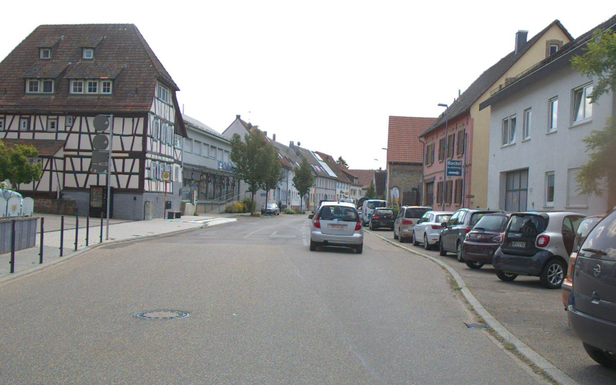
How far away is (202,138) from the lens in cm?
6939

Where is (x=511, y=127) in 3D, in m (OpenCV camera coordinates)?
(10.14, -3.06, 32.73)

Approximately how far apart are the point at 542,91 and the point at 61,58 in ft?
106

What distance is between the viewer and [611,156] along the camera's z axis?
18729 mm

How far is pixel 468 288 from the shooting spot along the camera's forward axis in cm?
1294

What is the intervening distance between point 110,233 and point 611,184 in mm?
19896

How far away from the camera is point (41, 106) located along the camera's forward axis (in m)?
43.8

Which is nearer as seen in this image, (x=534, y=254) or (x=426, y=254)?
(x=534, y=254)

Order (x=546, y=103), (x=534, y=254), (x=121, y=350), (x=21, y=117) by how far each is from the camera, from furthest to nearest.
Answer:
(x=21, y=117), (x=546, y=103), (x=534, y=254), (x=121, y=350)

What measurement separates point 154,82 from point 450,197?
2113 centimetres

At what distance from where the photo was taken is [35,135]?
4370 cm

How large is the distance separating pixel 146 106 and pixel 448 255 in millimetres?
25469

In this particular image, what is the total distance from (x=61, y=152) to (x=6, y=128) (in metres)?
4.43

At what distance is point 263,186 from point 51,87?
3664cm

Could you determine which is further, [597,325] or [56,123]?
[56,123]

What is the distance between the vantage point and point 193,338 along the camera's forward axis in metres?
7.57

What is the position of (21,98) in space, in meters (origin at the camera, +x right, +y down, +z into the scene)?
(-18.95, -5.94, 44.71)

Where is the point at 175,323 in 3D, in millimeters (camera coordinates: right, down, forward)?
(-1665, 1577, 8384)

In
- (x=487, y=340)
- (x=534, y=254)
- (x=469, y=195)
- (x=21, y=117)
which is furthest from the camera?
(x=21, y=117)

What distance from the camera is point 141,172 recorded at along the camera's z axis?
42.1m

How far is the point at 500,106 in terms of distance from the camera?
3434cm

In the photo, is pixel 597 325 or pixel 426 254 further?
pixel 426 254

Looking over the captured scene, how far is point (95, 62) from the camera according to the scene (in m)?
45.0
